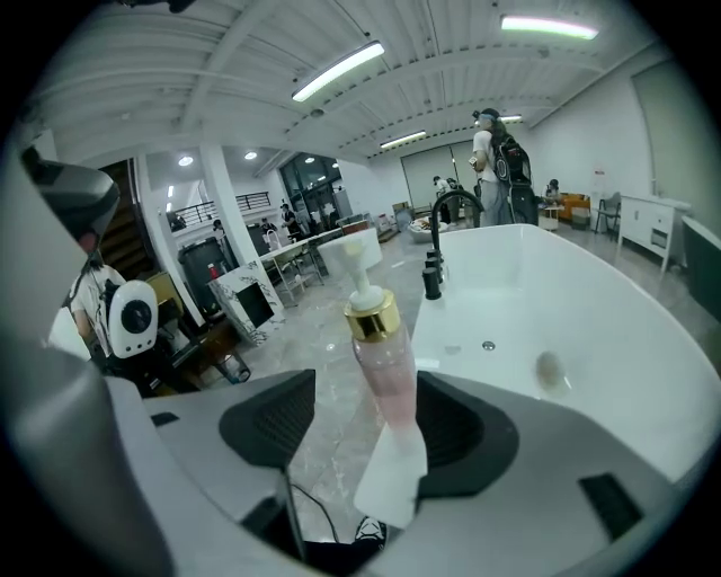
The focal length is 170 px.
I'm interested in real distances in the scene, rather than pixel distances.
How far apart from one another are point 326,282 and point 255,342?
1552mm

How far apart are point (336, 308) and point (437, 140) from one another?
609.4 centimetres

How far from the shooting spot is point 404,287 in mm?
1867

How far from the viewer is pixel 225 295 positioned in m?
1.369

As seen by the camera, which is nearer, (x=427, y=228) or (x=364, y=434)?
(x=364, y=434)

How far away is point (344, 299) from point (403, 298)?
757 mm

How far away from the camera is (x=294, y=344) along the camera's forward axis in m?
1.480

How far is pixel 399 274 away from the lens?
2256mm

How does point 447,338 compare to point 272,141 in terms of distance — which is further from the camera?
point 272,141

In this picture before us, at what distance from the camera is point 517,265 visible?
98.6 centimetres

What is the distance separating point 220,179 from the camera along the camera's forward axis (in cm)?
154.7

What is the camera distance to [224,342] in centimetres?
162.4

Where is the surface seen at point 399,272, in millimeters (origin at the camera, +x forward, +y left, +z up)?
(2351, -486, 242)

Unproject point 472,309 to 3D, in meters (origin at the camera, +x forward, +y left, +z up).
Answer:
(1.033, -0.724, -0.134)

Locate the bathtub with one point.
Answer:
(631,338)

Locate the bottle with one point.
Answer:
(384, 361)

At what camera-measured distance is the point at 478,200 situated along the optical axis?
49.8cm

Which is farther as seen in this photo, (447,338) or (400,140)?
(400,140)

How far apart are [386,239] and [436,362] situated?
4815 mm
